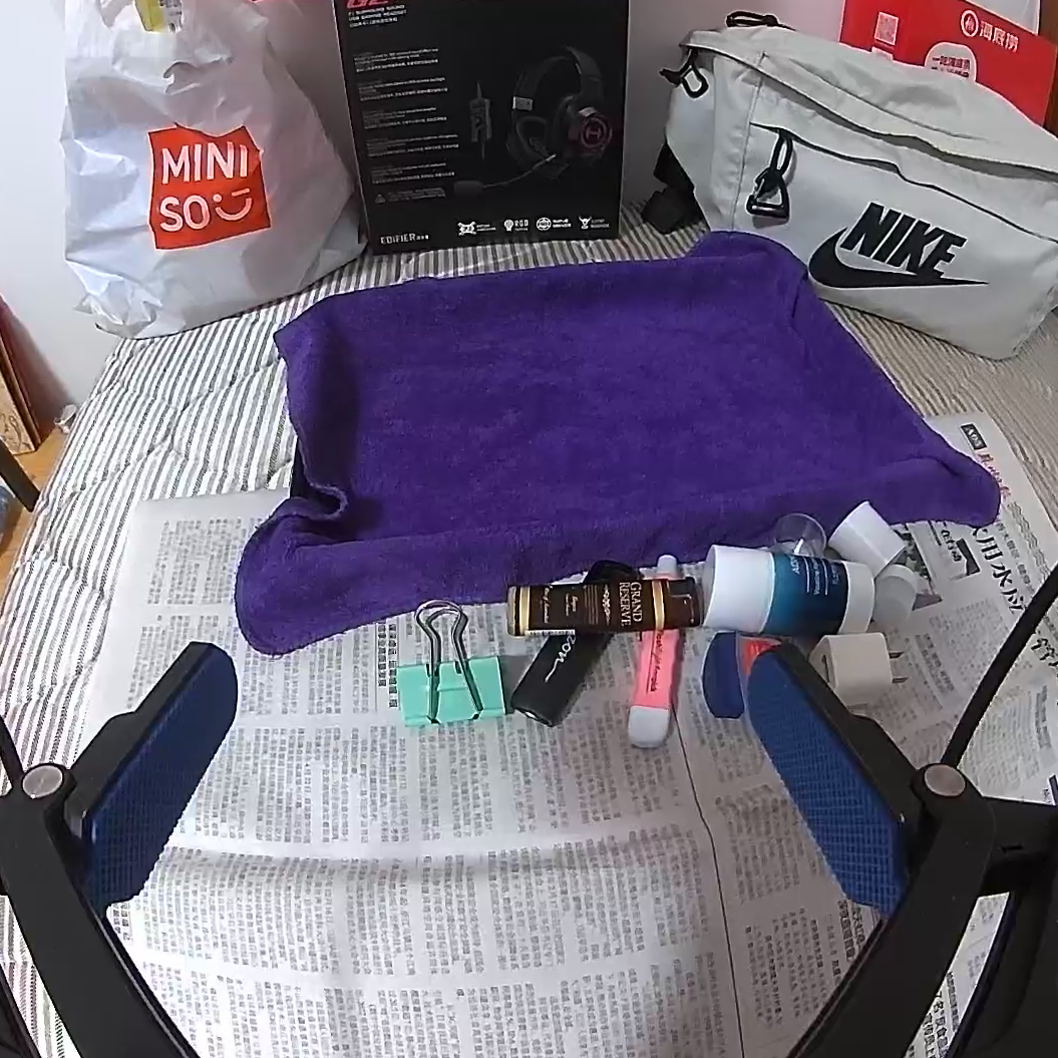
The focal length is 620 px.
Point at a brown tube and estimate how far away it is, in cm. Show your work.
Location: (603, 606)
Opposite edges: (507, 611), (701, 600)
Apparent size = √((701 - 507)² + (611 - 600)²) = 194 px
Real size ≈ 8.1 cm
Distance from the camera = focal length × real size / apparent size = 620 × 8.1 / 194 = 25.9 cm
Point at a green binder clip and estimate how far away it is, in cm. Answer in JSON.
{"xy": [453, 684], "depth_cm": 23.8}
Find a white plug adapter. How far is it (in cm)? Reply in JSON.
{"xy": [852, 663], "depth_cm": 21.3}
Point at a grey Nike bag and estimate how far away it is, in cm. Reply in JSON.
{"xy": [893, 199], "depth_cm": 34.2}
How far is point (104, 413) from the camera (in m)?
0.39
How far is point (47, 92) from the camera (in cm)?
40.1
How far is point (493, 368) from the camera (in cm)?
37.8
